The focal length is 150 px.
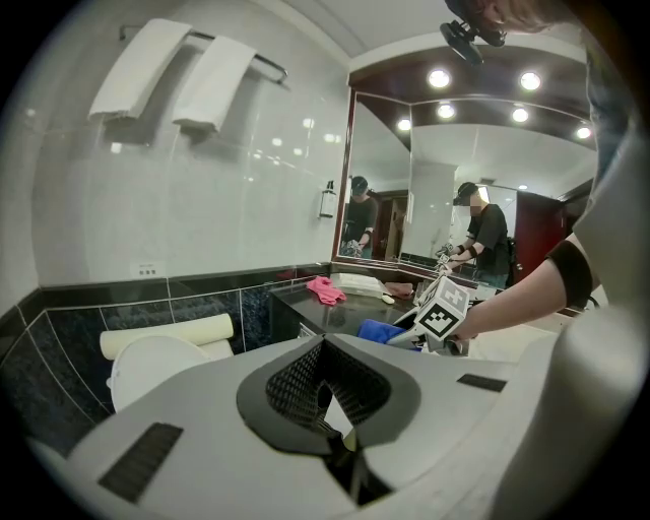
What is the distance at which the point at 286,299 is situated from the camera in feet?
1.80

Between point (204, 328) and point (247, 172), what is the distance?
0.50 meters

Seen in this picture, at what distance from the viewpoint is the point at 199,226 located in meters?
0.36

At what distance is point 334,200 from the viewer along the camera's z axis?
644 millimetres

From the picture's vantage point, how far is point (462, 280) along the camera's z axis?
58.6 cm

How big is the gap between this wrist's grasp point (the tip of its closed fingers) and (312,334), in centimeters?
38.4

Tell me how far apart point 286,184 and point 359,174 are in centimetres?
43.7

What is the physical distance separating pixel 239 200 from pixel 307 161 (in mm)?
328

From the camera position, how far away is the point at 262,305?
57.5 cm

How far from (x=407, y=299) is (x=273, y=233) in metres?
0.65

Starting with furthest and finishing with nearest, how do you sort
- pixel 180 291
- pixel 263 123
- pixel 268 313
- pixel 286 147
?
pixel 268 313 → pixel 286 147 → pixel 263 123 → pixel 180 291

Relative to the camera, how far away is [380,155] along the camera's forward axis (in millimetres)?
751

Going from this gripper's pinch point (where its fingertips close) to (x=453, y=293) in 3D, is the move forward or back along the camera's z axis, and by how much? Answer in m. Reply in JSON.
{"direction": "forward", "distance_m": 0.105}

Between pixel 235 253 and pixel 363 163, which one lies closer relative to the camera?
pixel 235 253

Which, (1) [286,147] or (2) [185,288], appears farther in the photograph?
(1) [286,147]

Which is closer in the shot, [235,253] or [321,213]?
[235,253]

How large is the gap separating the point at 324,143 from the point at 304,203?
31.3cm

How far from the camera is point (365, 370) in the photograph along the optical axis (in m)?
0.07

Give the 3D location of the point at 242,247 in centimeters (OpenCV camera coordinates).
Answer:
(-26.5, -3.4, 47.4)

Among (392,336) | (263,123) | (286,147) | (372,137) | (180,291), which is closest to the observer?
(392,336)

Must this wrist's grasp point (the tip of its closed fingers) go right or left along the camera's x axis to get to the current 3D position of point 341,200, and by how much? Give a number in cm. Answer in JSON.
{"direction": "right", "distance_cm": 9.2}

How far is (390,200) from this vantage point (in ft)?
2.62

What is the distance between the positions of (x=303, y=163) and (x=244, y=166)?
0.806ft

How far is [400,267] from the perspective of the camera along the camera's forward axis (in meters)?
0.80

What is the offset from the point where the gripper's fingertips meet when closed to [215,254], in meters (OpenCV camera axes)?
(-0.334, -0.063, 0.307)

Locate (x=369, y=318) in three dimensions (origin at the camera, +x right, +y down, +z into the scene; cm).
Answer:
(15.4, 20.2, 47.9)

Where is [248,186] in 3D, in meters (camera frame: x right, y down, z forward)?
(-0.238, -0.229, 0.441)
